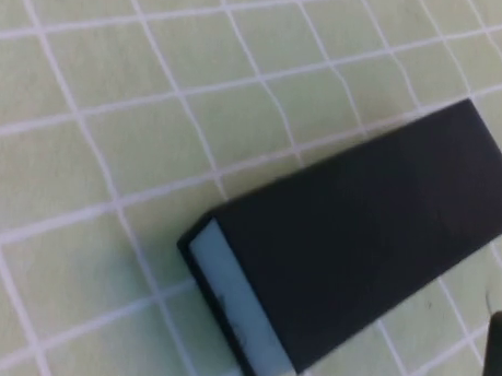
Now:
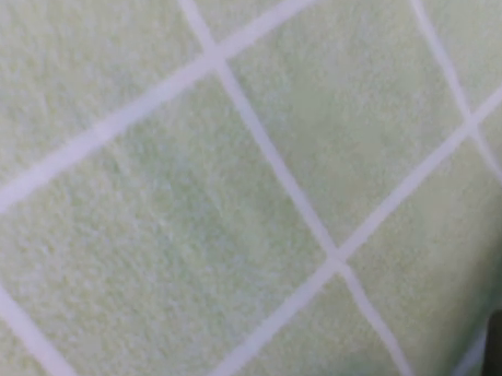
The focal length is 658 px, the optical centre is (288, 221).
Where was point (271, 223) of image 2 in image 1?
[151, 75]
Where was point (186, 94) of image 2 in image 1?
[124, 23]
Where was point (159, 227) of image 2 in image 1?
[105, 59]
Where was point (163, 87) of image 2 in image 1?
[116, 19]
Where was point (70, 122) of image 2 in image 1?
[81, 18]
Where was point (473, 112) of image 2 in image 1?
[262, 73]
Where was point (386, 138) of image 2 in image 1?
[212, 66]
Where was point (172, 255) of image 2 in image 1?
[107, 69]
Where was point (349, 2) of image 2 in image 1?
[201, 17]
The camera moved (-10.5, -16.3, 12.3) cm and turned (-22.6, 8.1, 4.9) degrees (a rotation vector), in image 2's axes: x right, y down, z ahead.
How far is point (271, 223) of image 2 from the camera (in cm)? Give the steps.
Same point in image 1: (151, 75)
Lens distortion: small
With the camera's turn undone = (151, 75) rotated by (22.6, -8.1, -4.9) degrees = (-17, -236)
Shift in y = -236 - 223 = -459 px
Pixels from centre = -236 - 221 = -457 px
Depth = (focal length × move down - pixels from centre × move ahead) / shift = (658 × (-16.3) - (-457) × 12.3) / (-459) = (-10725.4 - (-5621.1)) / (-459) = -5104.3 / (-459) = 11.1 cm
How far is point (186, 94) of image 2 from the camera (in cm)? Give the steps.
Same point in image 1: (124, 23)
Lens distortion: small
With the camera's turn undone = (124, 23) rotated by (22.6, -8.1, -4.9) degrees = (-69, -316)
Shift in y = -316 - 94 = -410 px
Pixels from centre = -316 - 221 = -537 px
Depth = (focal length × move down - pixels from centre × move ahead) / shift = (658 × (-16.3) - (-537) × 12.3) / (-410) = (-10725.4 - (-6605.1)) / (-410) = -4120.3 / (-410) = 10.0 cm
